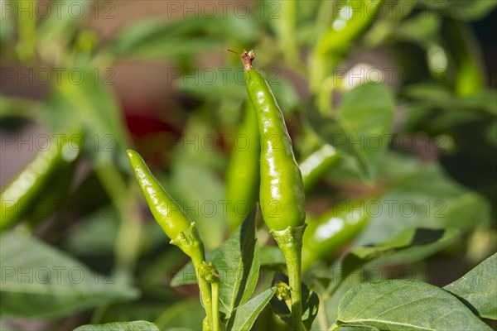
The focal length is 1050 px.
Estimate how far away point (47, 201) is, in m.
0.332
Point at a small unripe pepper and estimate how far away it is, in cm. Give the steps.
Pixel: (274, 156)
Opposite edges: (251, 50), (289, 226)
Size in pixels = √((289 - 251)² + (226 - 50)²) = 180 px
True size ≈ 3.7 cm
Distance = focal length × true size / size in pixels = 1050 × 3.7 / 180 = 21.6 cm
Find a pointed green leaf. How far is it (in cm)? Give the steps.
Pixel: (397, 247)
Opposite edges: (342, 262), (455, 230)
Size in pixels = √((455 - 342)² + (262 - 230)²) = 117 px
True size ≈ 2.8 cm
Distance = focal length × true size / size in pixels = 1050 × 2.8 / 117 = 25.1 cm
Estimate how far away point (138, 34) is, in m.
0.376
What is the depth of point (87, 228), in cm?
38.0
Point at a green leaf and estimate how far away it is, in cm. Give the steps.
Pixel: (180, 35)
Opposite edges: (108, 47), (256, 27)
Size in pixels = √((256 - 108)² + (47 - 27)²) = 149 px
True size ≈ 5.1 cm
Distance = focal length × true size / size in pixels = 1050 × 5.1 / 149 = 35.9 cm
